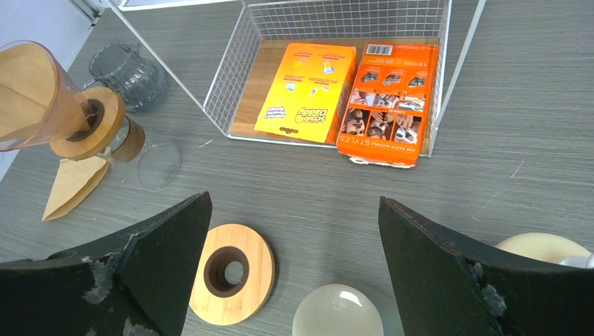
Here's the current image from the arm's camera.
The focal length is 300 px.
the surface at (360, 153) distance from the surface at (562, 248):
0.21 m
estimated depth of the surface at (53, 19):
0.69 m
estimated 3D distance, the surface at (538, 64) to the surface at (53, 19):
0.95 m
